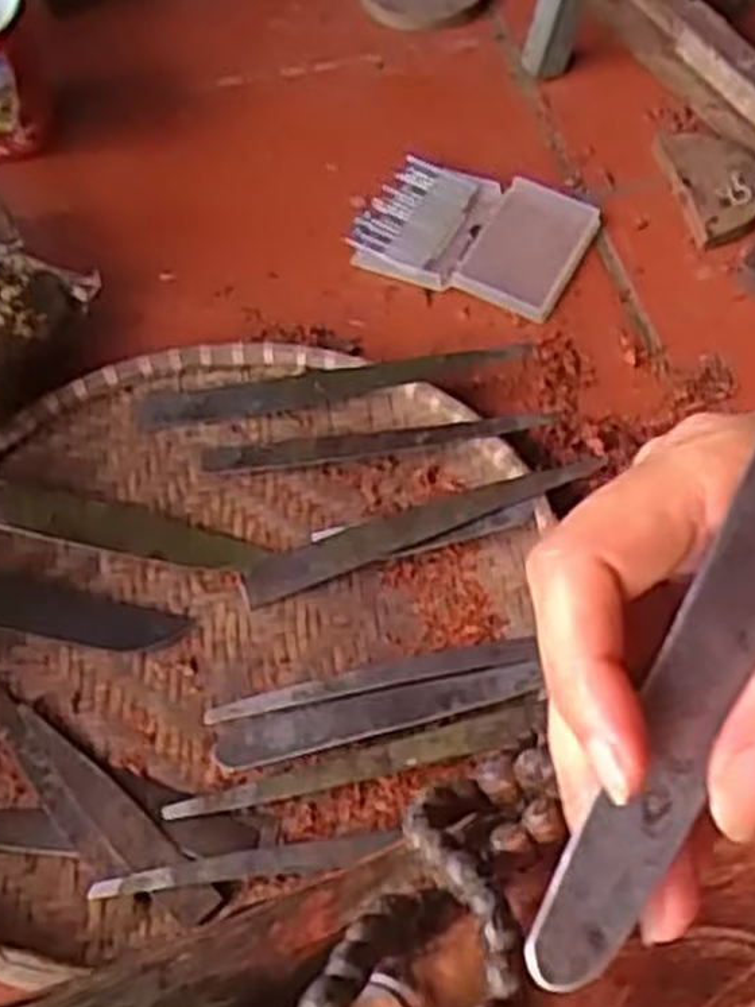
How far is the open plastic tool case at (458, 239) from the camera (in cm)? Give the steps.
Opposite edges: (369, 202), (578, 265)
Real size ≈ 13.7 cm
Apparent size = √((578 − 369)² + (265 − 202)²) = 218 px
Focal length ≈ 1080 px
Distance = focal length × real size / apparent size = 1080 × 13.7 / 218 = 67.9 cm
